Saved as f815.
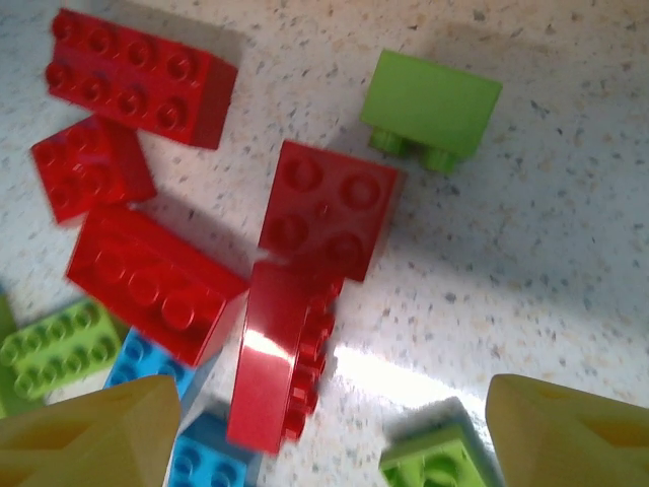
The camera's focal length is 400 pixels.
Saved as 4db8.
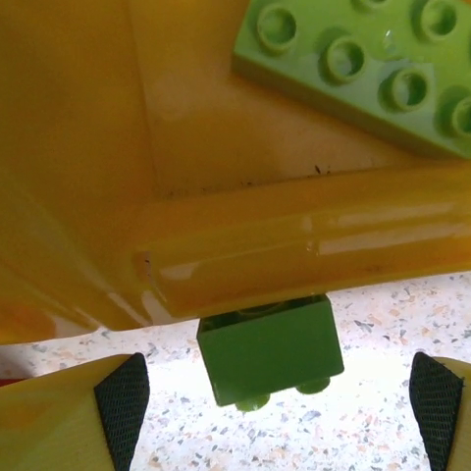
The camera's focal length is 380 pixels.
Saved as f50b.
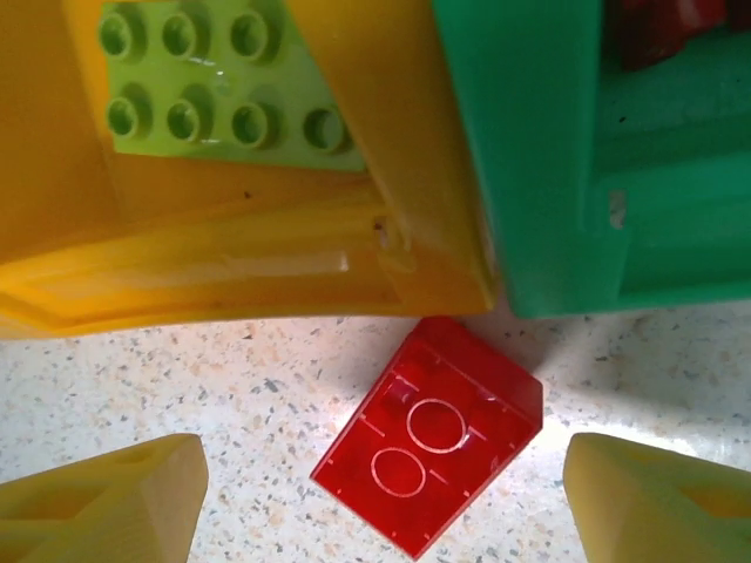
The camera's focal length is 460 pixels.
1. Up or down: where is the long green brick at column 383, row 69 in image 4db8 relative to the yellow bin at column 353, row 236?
up
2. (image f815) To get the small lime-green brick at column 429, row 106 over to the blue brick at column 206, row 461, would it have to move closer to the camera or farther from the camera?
farther
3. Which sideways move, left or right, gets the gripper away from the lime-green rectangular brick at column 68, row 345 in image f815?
right
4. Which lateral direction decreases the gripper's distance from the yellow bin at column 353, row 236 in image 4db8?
right
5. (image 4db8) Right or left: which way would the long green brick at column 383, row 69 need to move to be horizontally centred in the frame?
left
